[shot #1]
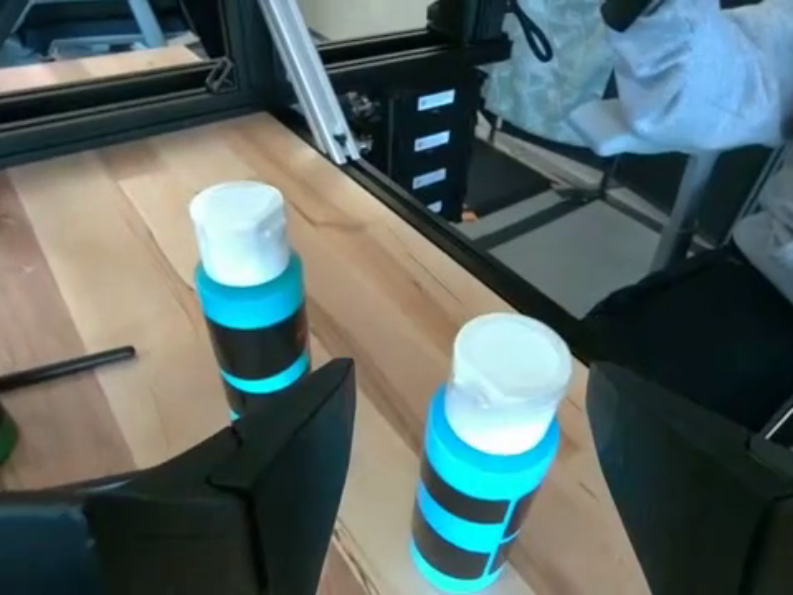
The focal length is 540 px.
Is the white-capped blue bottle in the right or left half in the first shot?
Left

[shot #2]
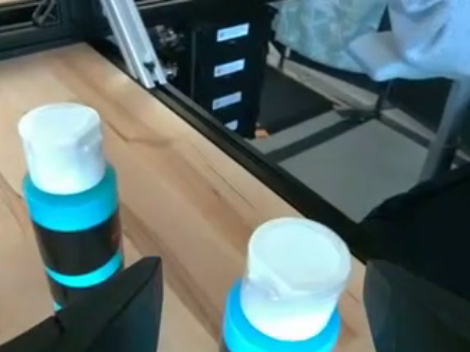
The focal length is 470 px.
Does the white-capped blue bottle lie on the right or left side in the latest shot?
Left

